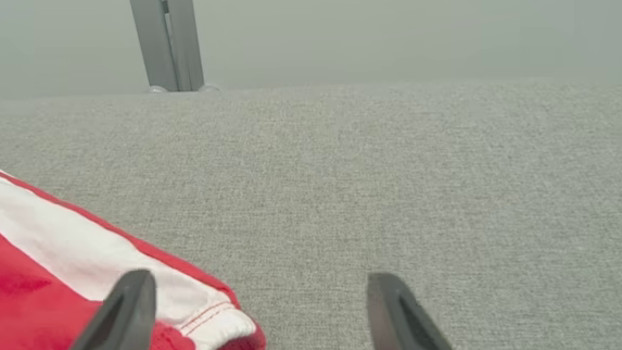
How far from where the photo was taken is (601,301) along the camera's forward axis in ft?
0.754

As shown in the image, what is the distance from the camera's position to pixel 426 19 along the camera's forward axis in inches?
27.08

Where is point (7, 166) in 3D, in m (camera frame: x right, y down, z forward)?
(-0.186, -0.006, 0.310)

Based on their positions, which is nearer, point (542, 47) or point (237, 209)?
point (237, 209)

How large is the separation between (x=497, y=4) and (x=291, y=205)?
1.675 ft

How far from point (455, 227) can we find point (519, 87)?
0.179 m

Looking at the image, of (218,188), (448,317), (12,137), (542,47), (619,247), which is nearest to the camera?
(448,317)

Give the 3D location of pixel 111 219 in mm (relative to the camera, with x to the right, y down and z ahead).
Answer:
(-103, 22, 266)

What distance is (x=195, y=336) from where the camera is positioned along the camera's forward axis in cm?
16.3

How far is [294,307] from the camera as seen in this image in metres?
0.221

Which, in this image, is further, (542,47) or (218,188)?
(542,47)

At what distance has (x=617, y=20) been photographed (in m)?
0.698

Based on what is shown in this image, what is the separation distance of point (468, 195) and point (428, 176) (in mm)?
24

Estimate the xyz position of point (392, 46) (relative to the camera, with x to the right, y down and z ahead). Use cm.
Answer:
(9.8, -15.7, 70.4)

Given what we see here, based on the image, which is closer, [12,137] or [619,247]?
[619,247]

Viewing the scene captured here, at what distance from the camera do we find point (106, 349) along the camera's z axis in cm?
7.8

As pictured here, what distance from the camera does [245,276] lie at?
0.771 ft

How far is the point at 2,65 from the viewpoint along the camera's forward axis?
690 millimetres

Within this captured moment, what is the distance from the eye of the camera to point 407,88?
410mm

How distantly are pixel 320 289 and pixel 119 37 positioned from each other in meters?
0.562

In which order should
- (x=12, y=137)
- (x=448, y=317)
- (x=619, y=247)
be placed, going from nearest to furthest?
(x=448, y=317), (x=619, y=247), (x=12, y=137)

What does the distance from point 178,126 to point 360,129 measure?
0.120 m

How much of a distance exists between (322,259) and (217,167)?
9.7 cm
